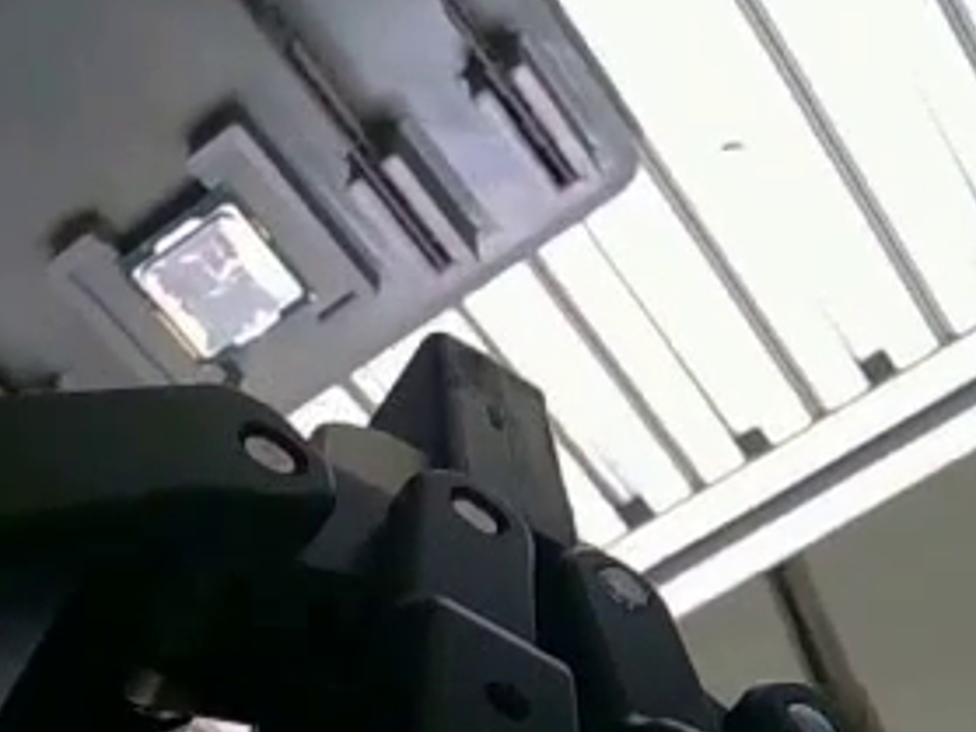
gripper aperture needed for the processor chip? About 1.3 inches.
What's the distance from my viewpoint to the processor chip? About 13.7 inches.
